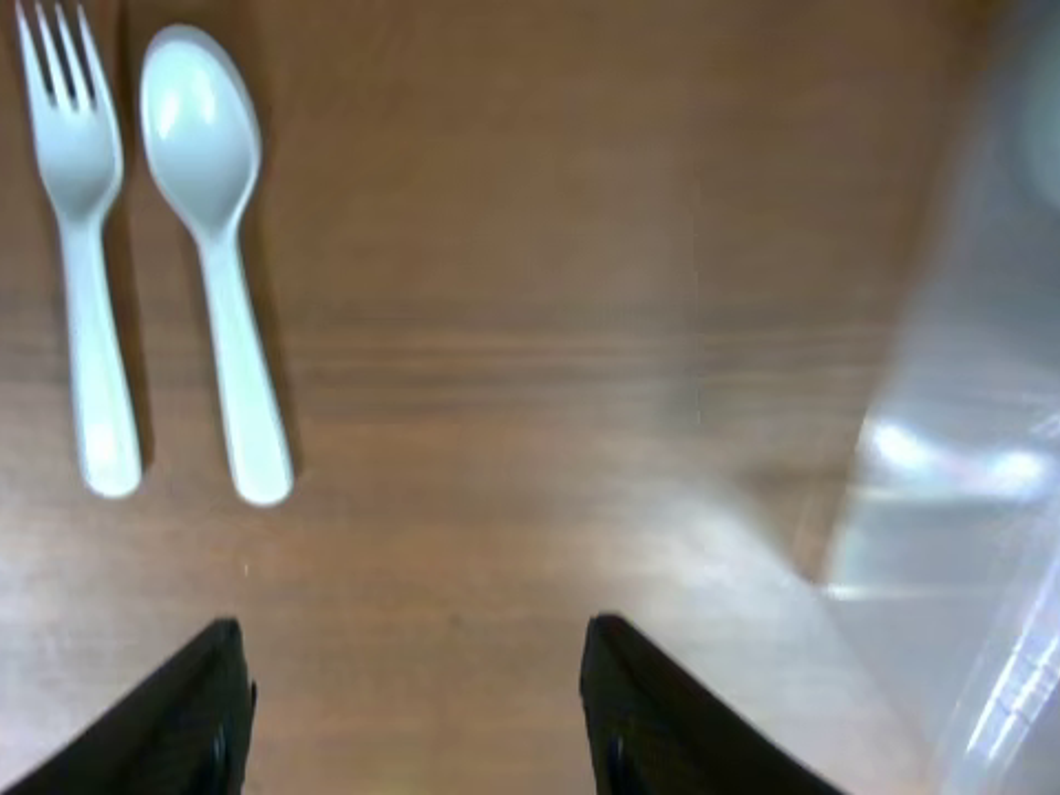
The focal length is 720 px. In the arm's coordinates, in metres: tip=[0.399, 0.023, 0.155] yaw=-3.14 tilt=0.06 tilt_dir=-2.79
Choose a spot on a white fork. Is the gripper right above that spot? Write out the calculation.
White fork: pixel (71, 113)
Spot straight below the gripper: (396, 291)
Error right in the picture ≈ -0.096 m
Error up in the picture ≈ 0.058 m
Picture right, in the arm's axes = (cos(yaw), sin(yaw)) = (cos(-3.14), sin(-3.14)) = (-1.000, -0.002)
Picture up, in the arm's axes = (-sin(yaw), cos(yaw)) = (0.002, -1.000)
Move = error right × picture right + error up × picture up = -0.096 × (-1.000, -0.002) + 0.058 × (0.002, -1.000) = (0.096, -0.058) m
New position = tip + move = (0.399, 0.023) + (0.096, -0.058) = (0.495, -0.035) m
Distance to move = √(0.096² + (-0.058)²) = 0.112 m
Lined up (within 0.02 m)? 0.112 ≥ 0.02, so no
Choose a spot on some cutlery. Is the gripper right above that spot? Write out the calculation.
Cutlery: pixel (197, 113)
Spot straight below the gripper: (396, 291)
Error right in the picture ≈ -0.059 m
Error up in the picture ≈ 0.058 m
Picture right, in the arm's axes = (cos(yaw), sin(yaw)) = (cos(-3.14), sin(-3.14)) = (-1.000, -0.002)
Picture up, in the arm's axes = (-sin(yaw), cos(yaw)) = (0.002, -1.000)
Move = error right × picture right + error up × picture up = -0.059 × (-1.000, -0.002) + 0.058 × (0.002, -1.000) = (0.059, -0.058) m
New position = tip + move = (0.399, 0.023) + (0.059, -0.058) = (0.458, -0.035) m
Distance to move = √(0.059² + (-0.058)²) = 0.083 m
Lined up (within 0.02 m)? 0.083 ≥ 0.02, so no
